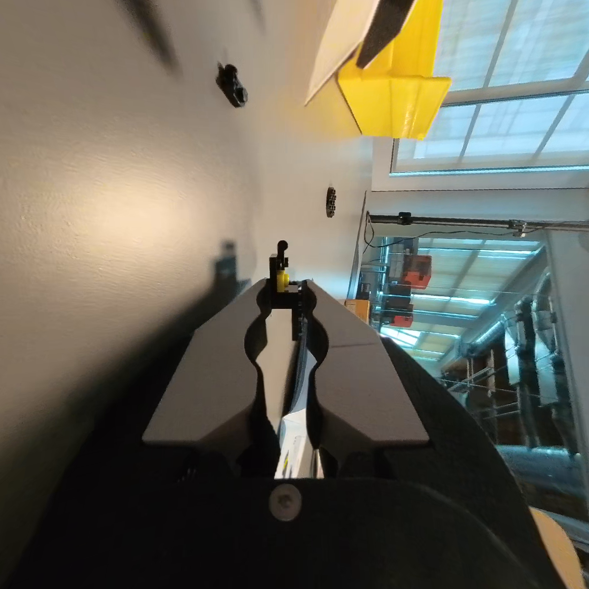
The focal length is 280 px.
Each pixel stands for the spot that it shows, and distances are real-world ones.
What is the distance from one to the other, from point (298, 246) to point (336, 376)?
0.16 m

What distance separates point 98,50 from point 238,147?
2.58 inches

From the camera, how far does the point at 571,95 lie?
2.48 m

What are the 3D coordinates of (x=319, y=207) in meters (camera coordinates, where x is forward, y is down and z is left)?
(0.280, -0.083, -0.024)

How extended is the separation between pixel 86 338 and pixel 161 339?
0.083ft

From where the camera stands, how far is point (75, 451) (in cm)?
6.6

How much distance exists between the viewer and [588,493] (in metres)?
2.08

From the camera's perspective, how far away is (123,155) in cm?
7.3

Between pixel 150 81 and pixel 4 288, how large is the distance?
6.6 centimetres

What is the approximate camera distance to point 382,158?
10.621ft

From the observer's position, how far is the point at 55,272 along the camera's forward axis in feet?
0.20

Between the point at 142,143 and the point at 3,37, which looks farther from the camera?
the point at 142,143

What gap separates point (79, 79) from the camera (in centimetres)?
6.2

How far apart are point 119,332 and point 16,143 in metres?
0.04

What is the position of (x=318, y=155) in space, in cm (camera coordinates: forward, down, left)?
(25.6, -12.2, -2.1)

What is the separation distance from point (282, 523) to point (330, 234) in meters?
0.32

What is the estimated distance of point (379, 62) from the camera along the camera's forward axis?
26.1cm

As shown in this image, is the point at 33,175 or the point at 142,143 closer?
the point at 33,175

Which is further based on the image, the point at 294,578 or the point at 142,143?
the point at 142,143

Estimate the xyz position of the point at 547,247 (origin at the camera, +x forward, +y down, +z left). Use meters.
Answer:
(3.054, -0.484, -2.665)

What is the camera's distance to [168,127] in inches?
3.43
